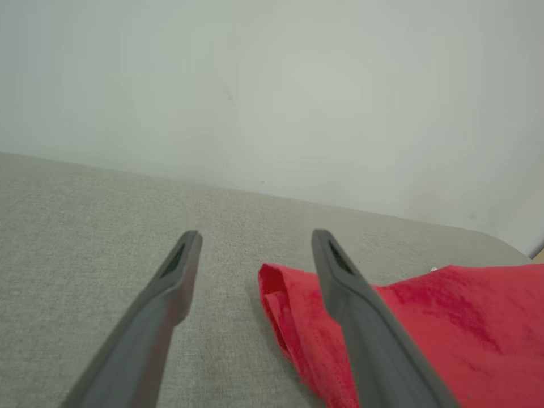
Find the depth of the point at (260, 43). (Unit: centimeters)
49 centimeters.

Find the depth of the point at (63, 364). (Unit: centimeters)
13 centimeters.

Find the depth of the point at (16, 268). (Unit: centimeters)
16 centimeters.

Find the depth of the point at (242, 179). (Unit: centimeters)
63 centimeters.

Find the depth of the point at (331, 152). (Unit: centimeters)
67 centimeters.

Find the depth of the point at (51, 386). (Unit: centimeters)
12 centimeters.

